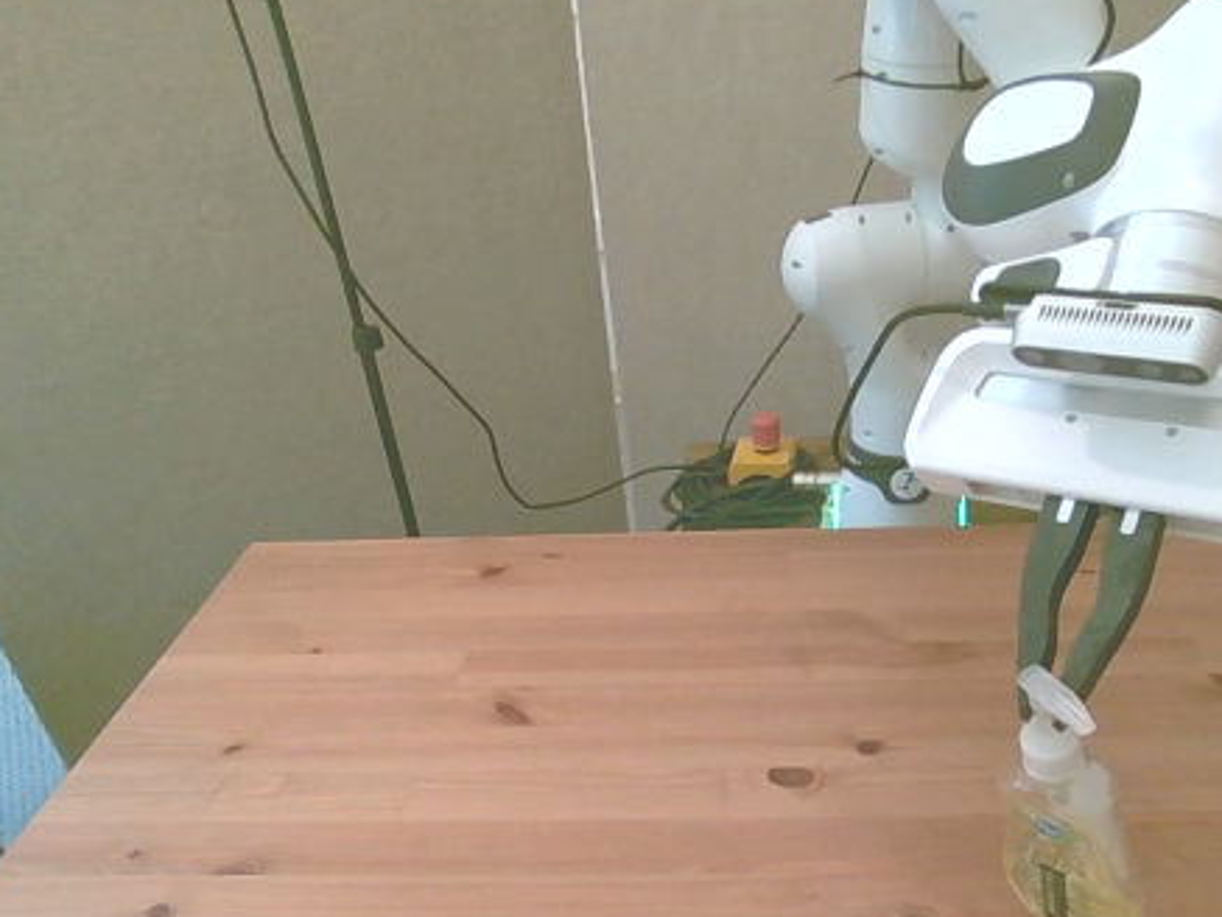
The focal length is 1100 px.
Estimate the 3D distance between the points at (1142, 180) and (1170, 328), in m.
0.075
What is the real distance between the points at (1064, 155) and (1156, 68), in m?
0.059
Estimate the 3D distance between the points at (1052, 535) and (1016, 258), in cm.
16.4
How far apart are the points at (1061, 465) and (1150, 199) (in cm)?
12.2
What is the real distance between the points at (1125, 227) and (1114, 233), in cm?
0.6
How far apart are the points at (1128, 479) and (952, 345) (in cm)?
11.2
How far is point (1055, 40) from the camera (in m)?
0.668
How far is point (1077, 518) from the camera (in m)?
0.491
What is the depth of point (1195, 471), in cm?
46.4
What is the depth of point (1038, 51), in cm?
67.3
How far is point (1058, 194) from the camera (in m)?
0.519
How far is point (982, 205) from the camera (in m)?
0.544
